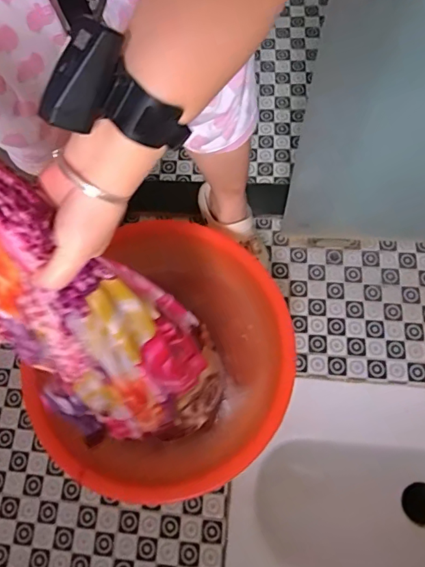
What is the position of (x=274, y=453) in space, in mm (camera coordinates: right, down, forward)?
(118, 324, 964)

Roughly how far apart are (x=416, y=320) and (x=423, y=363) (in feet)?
0.270

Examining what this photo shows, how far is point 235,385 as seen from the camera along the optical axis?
0.893 meters

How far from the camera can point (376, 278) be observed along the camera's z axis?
95.7 cm

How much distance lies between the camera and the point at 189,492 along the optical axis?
745mm

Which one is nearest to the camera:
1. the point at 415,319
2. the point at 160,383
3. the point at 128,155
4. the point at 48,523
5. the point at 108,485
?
the point at 128,155

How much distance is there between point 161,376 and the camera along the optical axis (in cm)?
58.2

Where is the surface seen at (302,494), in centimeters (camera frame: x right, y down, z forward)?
(16.7, 38.9, 94.1)

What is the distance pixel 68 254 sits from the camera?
0.346m

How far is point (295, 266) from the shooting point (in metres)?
0.959

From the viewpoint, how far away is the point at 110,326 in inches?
17.26

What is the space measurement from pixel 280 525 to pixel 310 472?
10.8 cm

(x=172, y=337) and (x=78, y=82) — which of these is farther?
(x=172, y=337)

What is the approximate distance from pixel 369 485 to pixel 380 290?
0.364 m

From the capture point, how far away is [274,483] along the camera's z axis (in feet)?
3.114

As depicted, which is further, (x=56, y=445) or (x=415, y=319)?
(x=415, y=319)

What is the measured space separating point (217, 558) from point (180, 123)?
0.767m

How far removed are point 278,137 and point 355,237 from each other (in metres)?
0.277

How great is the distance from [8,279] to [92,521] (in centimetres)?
65.1

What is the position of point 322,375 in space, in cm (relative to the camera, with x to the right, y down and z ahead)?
(20.4, 16.6, 91.4)

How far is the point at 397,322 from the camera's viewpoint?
0.932m

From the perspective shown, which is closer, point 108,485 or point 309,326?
point 108,485

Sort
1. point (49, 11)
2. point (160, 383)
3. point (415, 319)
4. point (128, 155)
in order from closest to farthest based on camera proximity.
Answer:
point (128, 155)
point (49, 11)
point (160, 383)
point (415, 319)
